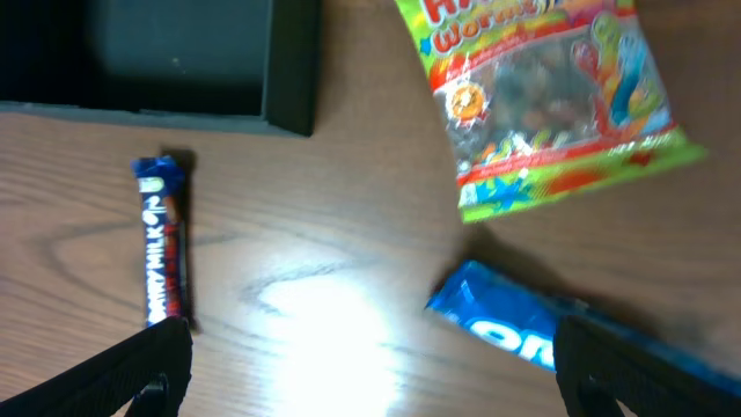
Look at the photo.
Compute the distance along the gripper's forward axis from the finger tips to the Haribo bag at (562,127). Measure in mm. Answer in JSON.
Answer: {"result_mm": 156}
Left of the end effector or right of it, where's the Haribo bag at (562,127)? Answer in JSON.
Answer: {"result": "right"}
